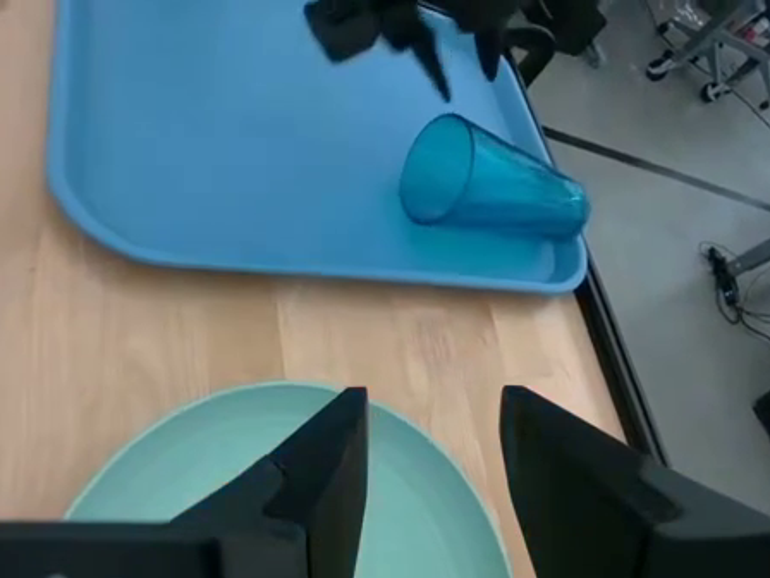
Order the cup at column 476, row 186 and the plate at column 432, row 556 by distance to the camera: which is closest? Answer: The plate
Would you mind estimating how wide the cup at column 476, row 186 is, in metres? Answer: Roughly 0.073 metres
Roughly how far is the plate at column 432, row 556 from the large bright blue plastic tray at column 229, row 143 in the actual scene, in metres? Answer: Roughly 0.308 metres
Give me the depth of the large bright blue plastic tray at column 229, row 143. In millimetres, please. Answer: Roughly 403 millimetres
